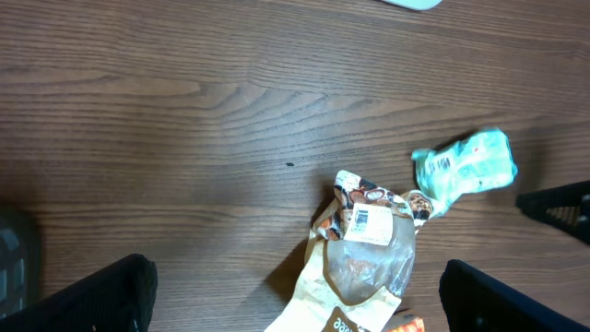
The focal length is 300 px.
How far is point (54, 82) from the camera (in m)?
0.269
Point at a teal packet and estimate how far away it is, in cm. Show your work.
Location: (472, 167)
Edge pixels: (418, 186), (511, 157)
Apparent span = sqrt((511 - 418)**2 + (186 - 157)**2) = 97 px
Real span ~ 10.7 cm
Distance from the camera = focal length * real span / apparent span = 300 * 10.7 / 97 = 33.1 cm
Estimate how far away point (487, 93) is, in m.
0.375
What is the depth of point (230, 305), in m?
0.316
